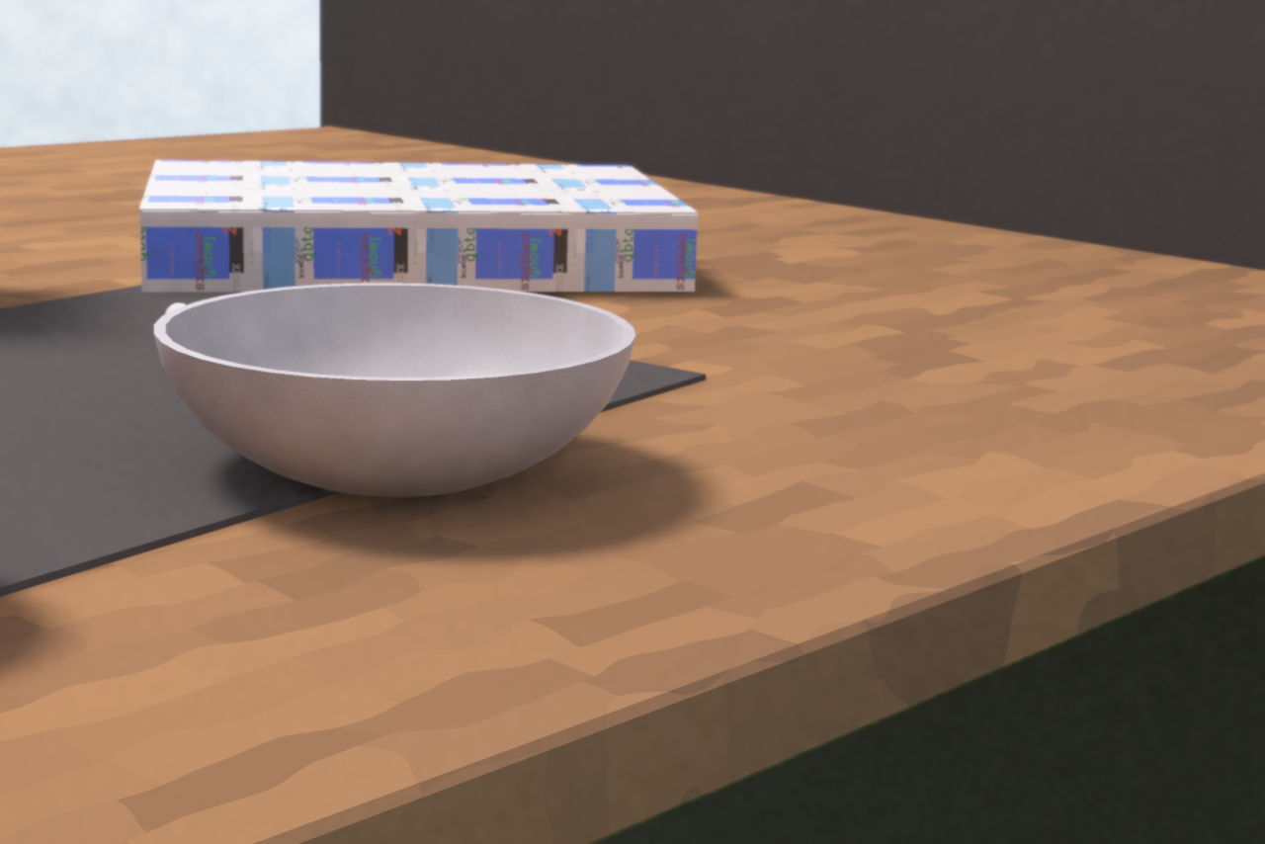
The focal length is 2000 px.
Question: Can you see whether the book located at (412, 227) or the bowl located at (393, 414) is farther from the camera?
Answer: That would be the book.

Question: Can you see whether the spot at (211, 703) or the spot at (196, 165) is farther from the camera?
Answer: That would be the spot at (196, 165).

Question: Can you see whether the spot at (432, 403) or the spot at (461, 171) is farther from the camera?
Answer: That would be the spot at (461, 171).

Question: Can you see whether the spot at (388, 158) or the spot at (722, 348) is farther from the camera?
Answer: That would be the spot at (388, 158).

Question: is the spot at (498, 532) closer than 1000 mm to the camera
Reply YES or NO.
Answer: YES

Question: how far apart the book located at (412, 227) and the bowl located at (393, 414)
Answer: They're about 335 mm apart.

